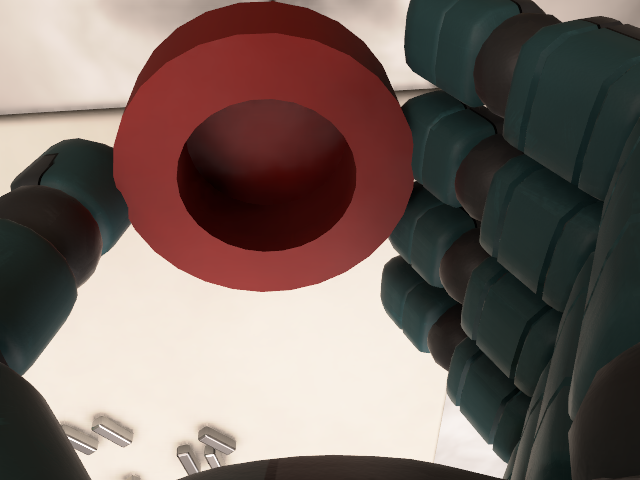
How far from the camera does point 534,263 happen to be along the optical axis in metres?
0.125

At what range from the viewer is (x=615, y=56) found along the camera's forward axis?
100 millimetres

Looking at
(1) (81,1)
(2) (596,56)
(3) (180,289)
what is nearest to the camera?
(2) (596,56)

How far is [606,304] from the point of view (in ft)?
0.203

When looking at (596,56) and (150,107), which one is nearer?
(596,56)

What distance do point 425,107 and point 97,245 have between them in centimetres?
9.0

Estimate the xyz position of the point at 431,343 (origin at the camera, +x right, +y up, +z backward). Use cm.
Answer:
(3.3, -3.1, -17.8)

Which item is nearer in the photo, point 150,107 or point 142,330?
point 150,107

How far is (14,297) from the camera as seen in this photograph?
12.0 cm

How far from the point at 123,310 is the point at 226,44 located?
0.721 feet

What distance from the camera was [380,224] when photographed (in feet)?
0.561

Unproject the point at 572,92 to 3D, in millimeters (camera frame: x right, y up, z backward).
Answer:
(44, 26, -104)

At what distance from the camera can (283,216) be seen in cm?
18.7

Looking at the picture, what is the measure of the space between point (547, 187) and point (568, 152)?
0.045 ft

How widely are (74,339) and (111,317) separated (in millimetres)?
27

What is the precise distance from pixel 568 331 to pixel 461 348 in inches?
2.75

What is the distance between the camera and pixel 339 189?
177mm

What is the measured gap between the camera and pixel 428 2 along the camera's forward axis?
13.6 centimetres

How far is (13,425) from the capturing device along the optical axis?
9.1 cm

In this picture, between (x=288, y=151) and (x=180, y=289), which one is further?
(x=180, y=289)

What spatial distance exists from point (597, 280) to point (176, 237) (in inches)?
4.75

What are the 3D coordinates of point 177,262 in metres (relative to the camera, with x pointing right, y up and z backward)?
(-0.042, -0.007, -0.173)

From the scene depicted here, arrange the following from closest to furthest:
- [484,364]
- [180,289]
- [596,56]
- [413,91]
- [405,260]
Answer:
[596,56], [484,364], [405,260], [413,91], [180,289]
